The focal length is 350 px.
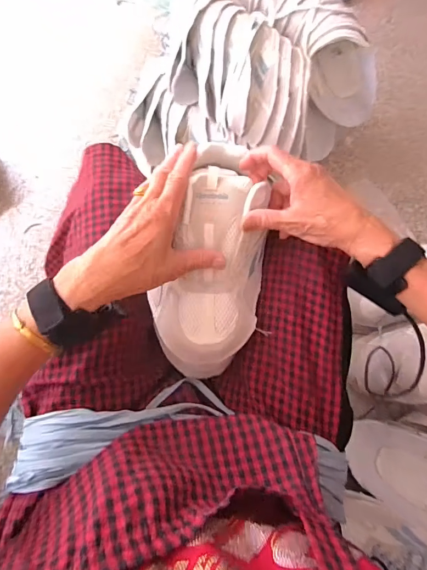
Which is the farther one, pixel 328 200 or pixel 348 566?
pixel 328 200

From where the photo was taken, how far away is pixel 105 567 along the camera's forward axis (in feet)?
0.713

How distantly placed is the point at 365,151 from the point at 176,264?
2.888 ft

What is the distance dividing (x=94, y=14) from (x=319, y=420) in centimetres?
143.9

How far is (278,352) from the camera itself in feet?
1.315

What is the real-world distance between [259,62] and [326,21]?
0.189 meters

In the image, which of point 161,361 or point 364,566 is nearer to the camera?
point 364,566

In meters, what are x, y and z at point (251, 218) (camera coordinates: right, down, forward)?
(0.039, -0.069, 0.354)

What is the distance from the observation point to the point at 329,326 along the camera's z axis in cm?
39.2

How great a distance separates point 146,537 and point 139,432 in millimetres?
99

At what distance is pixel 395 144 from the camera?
101.5 cm

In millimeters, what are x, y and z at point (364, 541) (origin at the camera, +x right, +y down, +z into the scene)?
(243, 404, 611)

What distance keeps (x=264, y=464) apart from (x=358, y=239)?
8.68 inches

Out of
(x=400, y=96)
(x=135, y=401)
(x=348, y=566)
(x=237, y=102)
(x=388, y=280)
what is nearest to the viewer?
(x=348, y=566)

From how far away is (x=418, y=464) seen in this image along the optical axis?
69.4 cm

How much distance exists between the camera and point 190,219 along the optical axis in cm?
35.9

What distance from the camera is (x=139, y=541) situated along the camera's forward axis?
23.8 cm

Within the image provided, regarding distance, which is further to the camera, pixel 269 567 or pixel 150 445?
pixel 150 445

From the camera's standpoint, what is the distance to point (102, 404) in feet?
1.262

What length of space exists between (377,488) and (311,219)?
0.607 metres

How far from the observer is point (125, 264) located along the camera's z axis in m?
0.308

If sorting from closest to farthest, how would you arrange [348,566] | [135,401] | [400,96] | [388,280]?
1. [348,566]
2. [388,280]
3. [135,401]
4. [400,96]

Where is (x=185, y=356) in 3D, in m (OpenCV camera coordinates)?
(-0.030, 0.074, 0.391)
